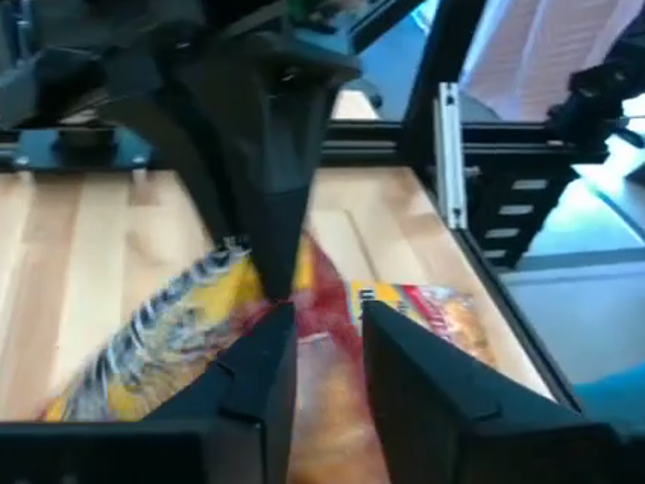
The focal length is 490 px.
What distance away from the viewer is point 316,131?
0.161 meters

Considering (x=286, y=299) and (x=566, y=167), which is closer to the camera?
(x=286, y=299)

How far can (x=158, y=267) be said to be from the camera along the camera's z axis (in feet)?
1.356

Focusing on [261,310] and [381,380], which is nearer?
[381,380]

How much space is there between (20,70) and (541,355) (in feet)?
1.346

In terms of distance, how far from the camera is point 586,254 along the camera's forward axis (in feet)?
6.213

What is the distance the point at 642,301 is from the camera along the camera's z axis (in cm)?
174.6

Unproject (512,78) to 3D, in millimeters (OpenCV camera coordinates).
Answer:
(978, -852, 2626)

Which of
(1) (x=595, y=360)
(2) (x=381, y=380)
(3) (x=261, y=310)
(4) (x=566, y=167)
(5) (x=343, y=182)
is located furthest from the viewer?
(1) (x=595, y=360)

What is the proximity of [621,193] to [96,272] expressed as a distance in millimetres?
2413

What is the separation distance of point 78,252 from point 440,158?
379 millimetres

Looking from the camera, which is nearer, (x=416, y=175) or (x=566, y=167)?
(x=416, y=175)

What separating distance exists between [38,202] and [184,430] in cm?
48.9

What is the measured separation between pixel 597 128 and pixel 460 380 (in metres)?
0.667

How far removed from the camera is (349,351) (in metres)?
0.158

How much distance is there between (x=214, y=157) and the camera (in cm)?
15.1

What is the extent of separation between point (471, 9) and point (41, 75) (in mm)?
446

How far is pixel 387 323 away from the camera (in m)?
0.092

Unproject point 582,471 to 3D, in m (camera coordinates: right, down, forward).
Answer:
(0.020, 0.018, 0.040)

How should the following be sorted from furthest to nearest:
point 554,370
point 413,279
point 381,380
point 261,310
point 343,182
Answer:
1. point 343,182
2. point 413,279
3. point 554,370
4. point 261,310
5. point 381,380

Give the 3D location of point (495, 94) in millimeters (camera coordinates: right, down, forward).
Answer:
(922, -792, 2713)

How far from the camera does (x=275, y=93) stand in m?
0.150

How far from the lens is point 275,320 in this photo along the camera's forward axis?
9.3cm
